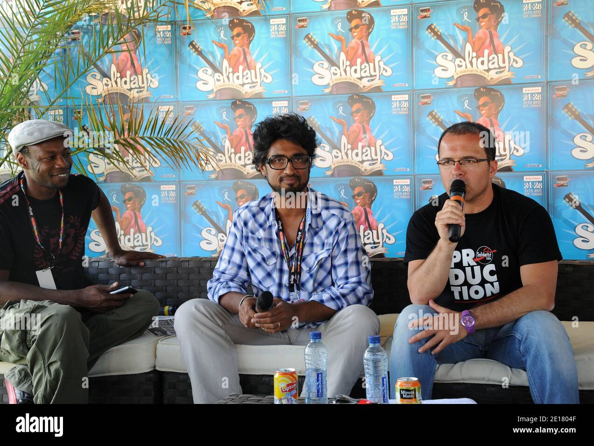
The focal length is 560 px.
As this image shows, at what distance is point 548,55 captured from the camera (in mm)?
2837

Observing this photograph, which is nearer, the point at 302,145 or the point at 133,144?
the point at 302,145

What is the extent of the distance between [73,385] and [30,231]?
70 cm

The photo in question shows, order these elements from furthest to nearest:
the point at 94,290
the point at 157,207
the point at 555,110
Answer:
1. the point at 157,207
2. the point at 555,110
3. the point at 94,290

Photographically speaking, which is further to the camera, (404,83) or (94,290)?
(404,83)

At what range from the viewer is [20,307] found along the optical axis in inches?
83.7

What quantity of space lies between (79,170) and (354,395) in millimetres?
1927

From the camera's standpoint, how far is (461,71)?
2937 millimetres

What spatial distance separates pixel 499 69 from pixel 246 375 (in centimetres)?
200

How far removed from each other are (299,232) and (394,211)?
0.91 metres

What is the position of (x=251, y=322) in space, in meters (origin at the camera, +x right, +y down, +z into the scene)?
(-0.17, 0.38, 2.15)

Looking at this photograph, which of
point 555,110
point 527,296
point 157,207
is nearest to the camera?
point 527,296

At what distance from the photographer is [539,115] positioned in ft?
9.40

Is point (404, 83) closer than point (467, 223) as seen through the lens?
No

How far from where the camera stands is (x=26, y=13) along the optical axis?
273 centimetres

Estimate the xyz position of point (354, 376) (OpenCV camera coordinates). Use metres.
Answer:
(0.21, 0.55, 2.01)

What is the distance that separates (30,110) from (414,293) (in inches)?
100

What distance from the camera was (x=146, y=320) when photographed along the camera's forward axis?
2.41 metres

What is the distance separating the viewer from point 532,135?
288cm

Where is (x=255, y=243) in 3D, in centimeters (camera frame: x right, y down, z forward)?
(-18, 9, 240)

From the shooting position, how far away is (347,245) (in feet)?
7.57

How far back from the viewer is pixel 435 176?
3017 millimetres

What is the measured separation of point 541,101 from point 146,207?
7.44 ft
